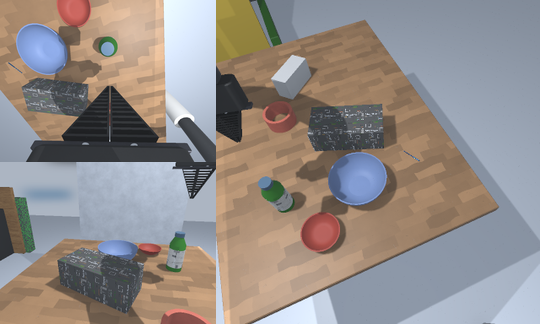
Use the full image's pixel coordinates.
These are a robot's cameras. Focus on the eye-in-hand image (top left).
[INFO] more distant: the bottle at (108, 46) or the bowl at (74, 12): bowl
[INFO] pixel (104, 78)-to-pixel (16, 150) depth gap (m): 1.515
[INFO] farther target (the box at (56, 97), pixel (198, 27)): pixel (198, 27)
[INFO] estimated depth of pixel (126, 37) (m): 0.333
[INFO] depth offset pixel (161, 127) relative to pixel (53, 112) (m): 0.133
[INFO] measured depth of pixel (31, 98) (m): 0.349
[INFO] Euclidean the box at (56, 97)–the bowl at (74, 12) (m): 0.284
